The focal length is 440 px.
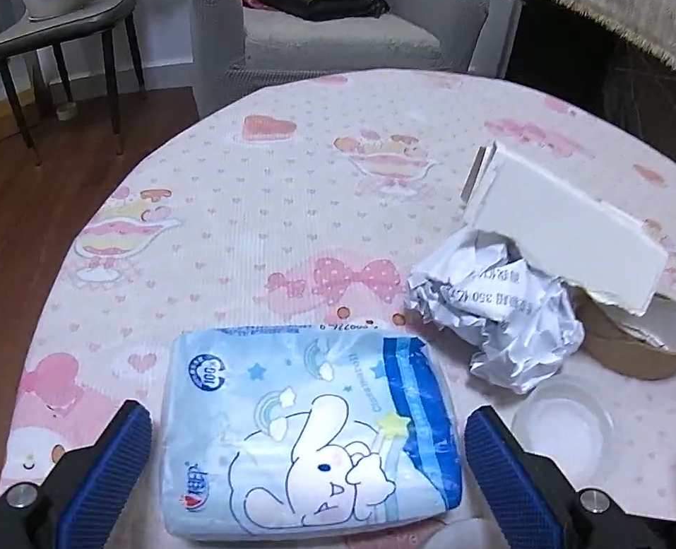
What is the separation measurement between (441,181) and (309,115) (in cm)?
9.1

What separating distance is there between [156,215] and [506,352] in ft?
0.49

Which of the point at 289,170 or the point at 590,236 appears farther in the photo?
the point at 289,170

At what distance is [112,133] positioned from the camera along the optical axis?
119.6 cm

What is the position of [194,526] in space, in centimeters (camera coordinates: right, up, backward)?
(-3.3, -5.9, -8.6)

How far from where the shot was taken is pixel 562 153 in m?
0.26

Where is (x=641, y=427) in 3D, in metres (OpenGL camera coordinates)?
(0.116, -0.056, -0.127)

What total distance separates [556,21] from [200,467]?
1.60 meters

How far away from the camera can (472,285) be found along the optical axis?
0.410 feet

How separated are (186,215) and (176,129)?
1196 millimetres

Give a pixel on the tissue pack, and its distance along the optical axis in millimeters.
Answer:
(309, 429), 104 millimeters

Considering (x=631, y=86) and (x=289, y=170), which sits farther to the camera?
(x=631, y=86)

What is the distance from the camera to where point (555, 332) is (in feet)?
0.40

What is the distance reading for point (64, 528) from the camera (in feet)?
0.19

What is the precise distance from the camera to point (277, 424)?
0.10m

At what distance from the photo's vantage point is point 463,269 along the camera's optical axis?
129 millimetres

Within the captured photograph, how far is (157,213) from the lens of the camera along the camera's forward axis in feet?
0.58
